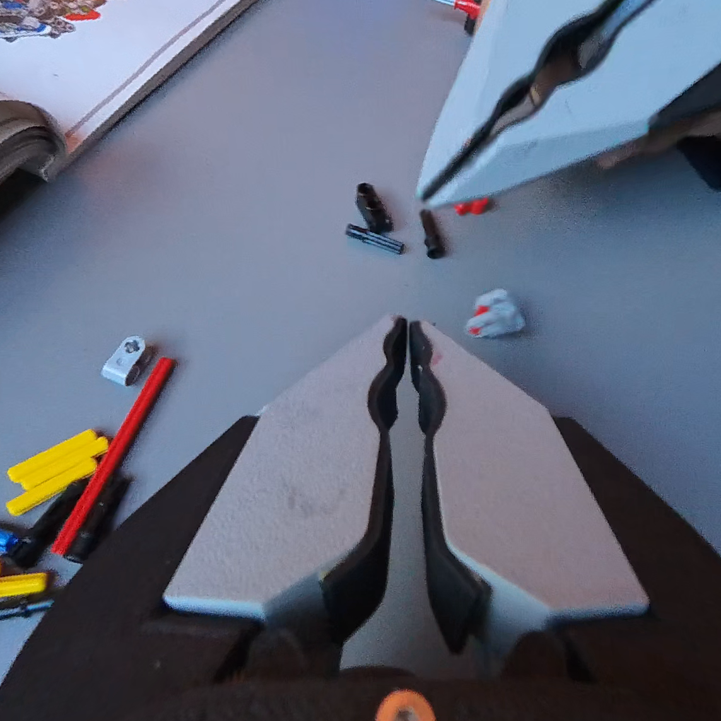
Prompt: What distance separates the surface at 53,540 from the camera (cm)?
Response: 15.0 cm

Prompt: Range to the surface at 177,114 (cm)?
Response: 23.5 cm

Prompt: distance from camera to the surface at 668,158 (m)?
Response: 0.262 m

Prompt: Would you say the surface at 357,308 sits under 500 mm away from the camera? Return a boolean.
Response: true

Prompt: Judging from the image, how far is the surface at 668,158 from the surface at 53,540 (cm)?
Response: 31.9 cm

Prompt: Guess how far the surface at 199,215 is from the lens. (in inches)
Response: 8.3 in

